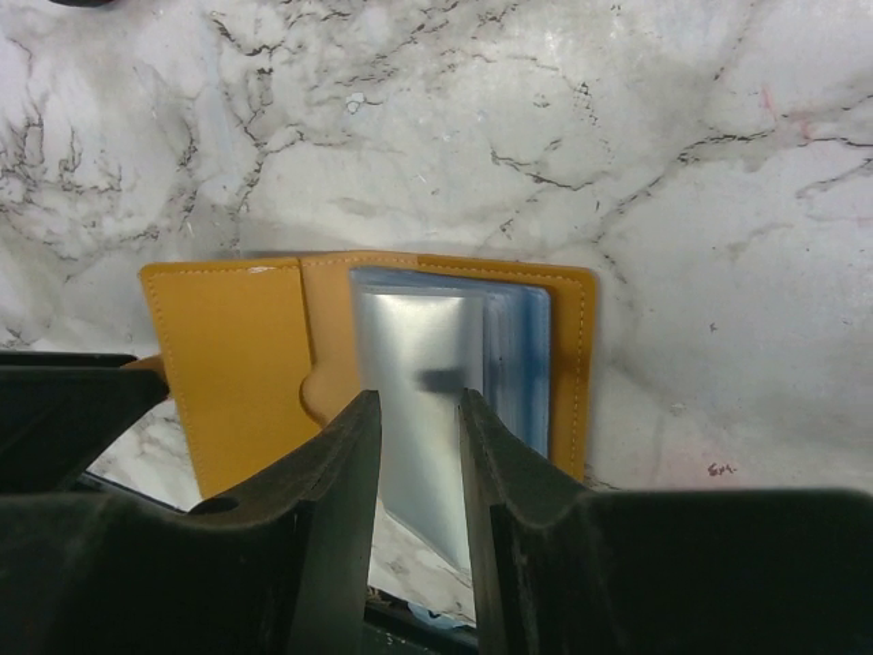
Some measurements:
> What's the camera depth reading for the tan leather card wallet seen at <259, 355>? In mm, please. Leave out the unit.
195
